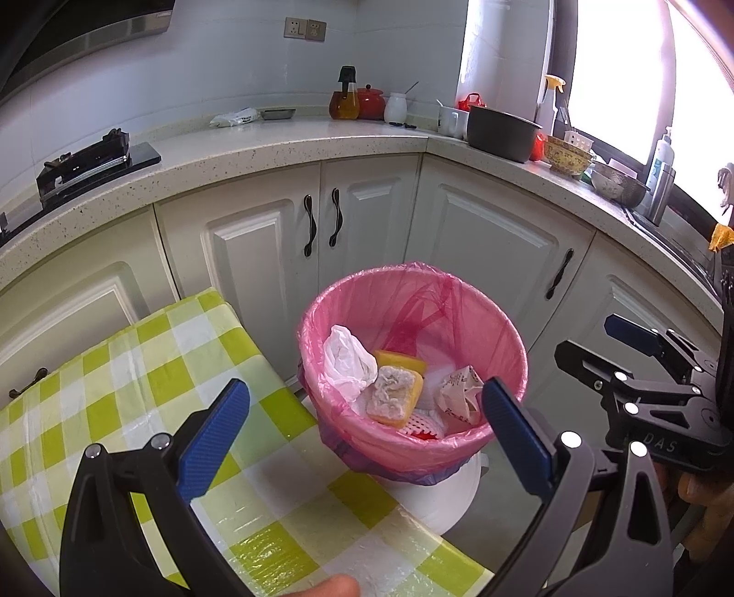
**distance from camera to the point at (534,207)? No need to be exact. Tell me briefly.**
The point at (534,207) is at a depth of 49 cm.

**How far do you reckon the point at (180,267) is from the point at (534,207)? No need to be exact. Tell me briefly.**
The 3D distance between the point at (180,267) and the point at (534,207) comes to 66 cm.

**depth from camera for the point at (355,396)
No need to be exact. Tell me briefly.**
Relative to the camera, the point at (355,396) sits at a depth of 28 cm.

